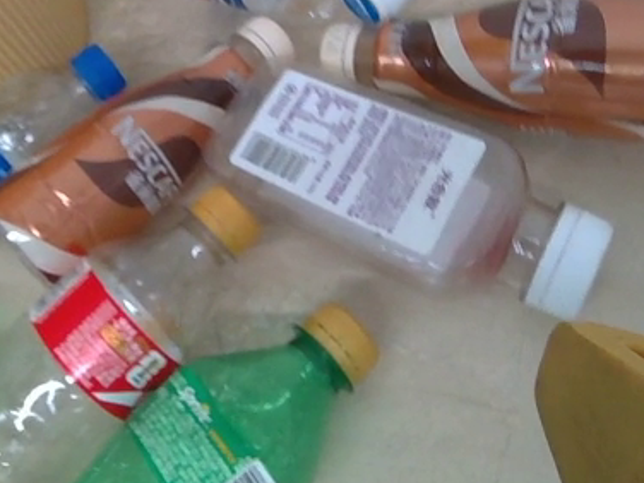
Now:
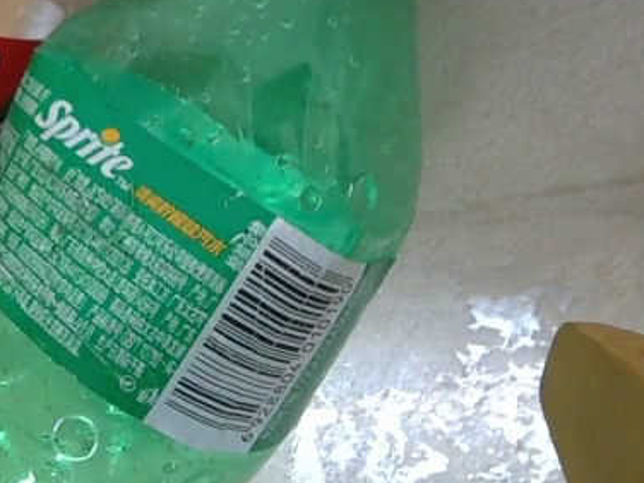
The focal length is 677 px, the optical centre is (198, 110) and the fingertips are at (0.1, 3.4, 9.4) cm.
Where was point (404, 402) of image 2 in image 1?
out of view
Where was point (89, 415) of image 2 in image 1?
out of view
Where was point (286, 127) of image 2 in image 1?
[269, 427]
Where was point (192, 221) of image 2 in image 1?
[226, 448]
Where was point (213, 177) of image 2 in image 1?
[239, 434]
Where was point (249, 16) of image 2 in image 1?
[267, 382]
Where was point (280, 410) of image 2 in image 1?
out of view
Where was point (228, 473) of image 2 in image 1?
out of view
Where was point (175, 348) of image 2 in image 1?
out of view
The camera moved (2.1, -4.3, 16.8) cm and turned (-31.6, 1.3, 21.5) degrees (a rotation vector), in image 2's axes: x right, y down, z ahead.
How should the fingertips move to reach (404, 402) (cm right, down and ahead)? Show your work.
Match in image 1: out of view, so can't triangulate
Depth ≈ 13.0 cm
Right of the camera = (x − centre x) × depth / focal length = (404 − 198) × 13.0 / 677 = 4.0 cm
Down from the camera = (y − centre y) × depth / focal length = (402 − 110) × 13.0 / 677 = 5.6 cm
Offset = (right, down, depth) − fingertips = (4.0, 5.6, 13.0) − (0.1, 3.4, 9.4) = (3.9, 2.2, 3.6) cm
Between the fingers? no
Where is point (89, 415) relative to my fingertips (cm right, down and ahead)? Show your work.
Match in image 1: out of view, so can't triangulate
Depth ≈ 8.6 cm
Right of the camera = (x − centre x) × depth / focal length = (89 − 198) × 8.6 / 677 = -1.4 cm
Down from the camera = (y − centre y) × depth / focal length = (415 − 110) × 8.6 / 677 = 3.9 cm
Offset = (right, down, depth) − fingertips = (-1.4, 3.9, 8.6) − (0.1, 3.4, 9.4) = (-1.5, 0.5, -0.8) cm
Between the fingers? yes
